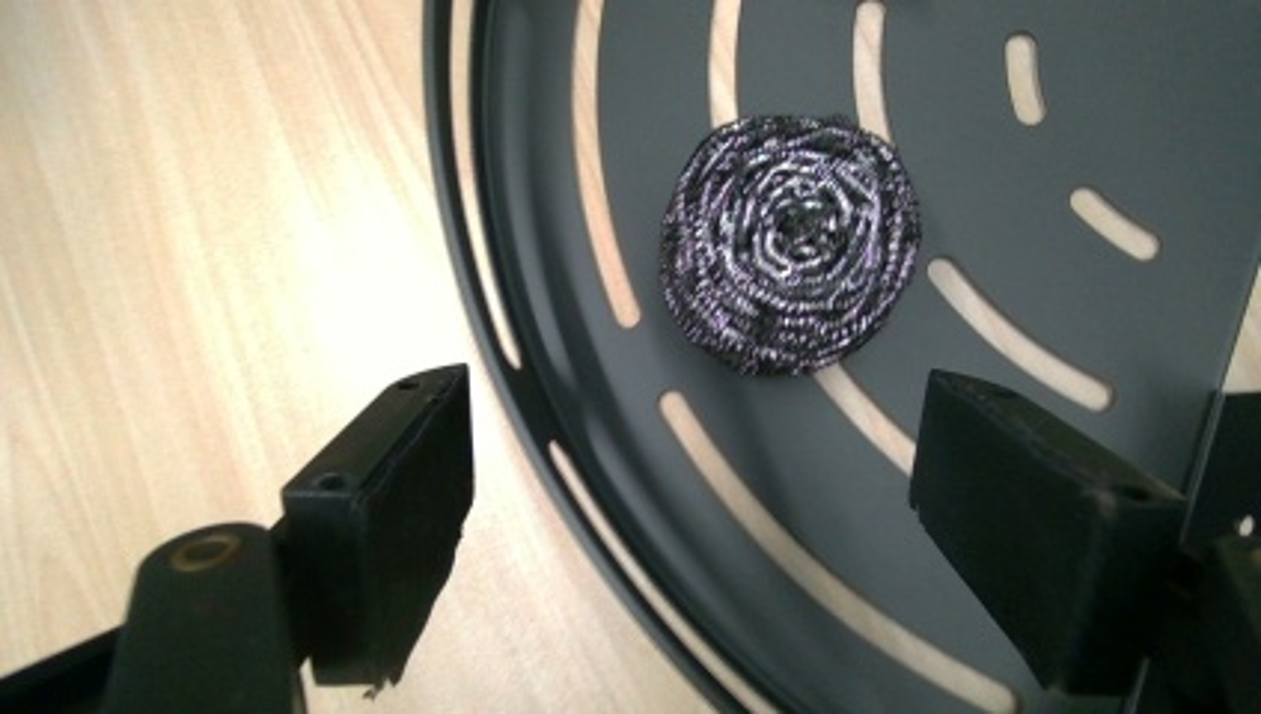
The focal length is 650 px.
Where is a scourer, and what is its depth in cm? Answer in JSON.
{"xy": [789, 242], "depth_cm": 13.9}
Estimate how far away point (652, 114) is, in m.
0.185
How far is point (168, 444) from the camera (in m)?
0.198
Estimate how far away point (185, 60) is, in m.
0.208
